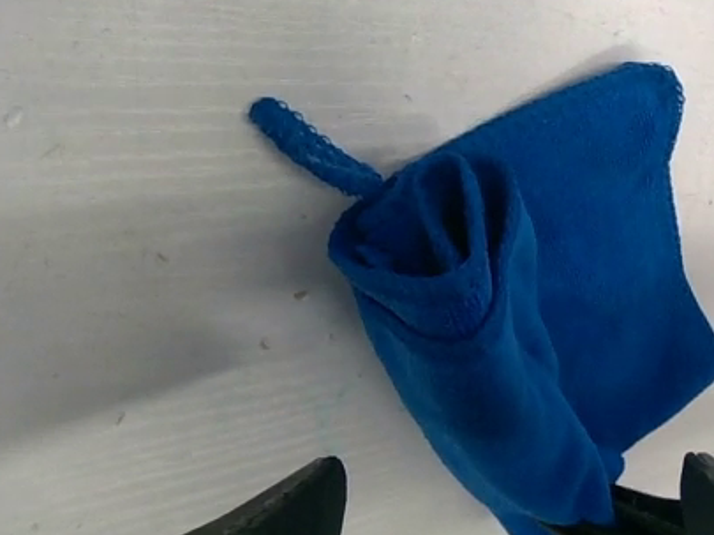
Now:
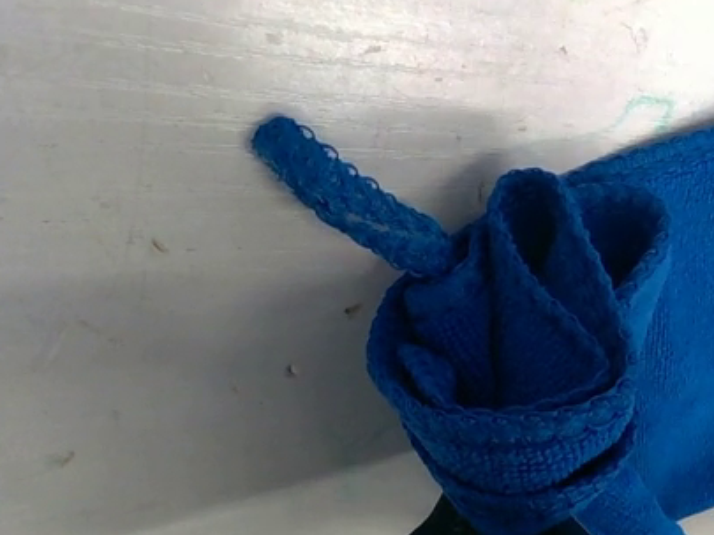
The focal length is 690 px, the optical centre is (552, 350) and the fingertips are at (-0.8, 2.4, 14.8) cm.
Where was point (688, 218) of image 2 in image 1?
[564, 158]
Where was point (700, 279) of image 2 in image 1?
[591, 210]
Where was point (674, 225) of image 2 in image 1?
[551, 165]
